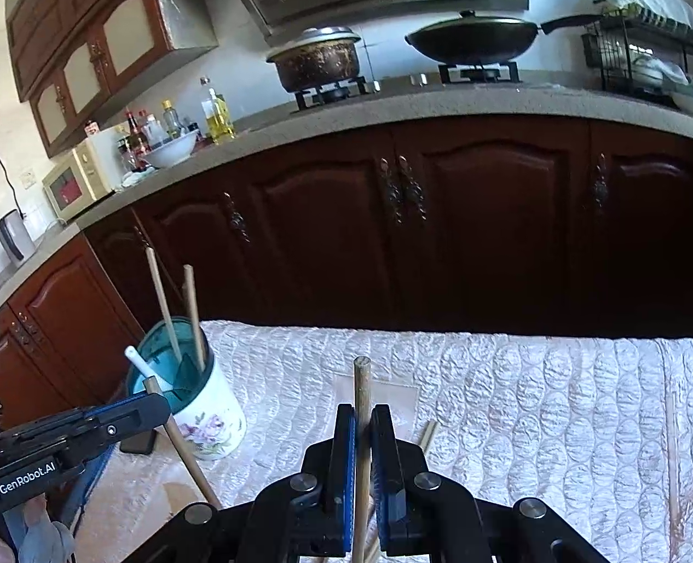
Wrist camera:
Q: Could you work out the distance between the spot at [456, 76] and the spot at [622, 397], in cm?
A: 84.2 centimeters
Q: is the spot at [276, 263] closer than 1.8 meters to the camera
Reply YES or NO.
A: YES
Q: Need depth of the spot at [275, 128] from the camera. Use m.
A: 0.654 meters
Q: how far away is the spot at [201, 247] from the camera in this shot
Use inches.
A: 36.6 inches
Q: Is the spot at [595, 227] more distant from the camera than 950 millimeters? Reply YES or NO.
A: NO
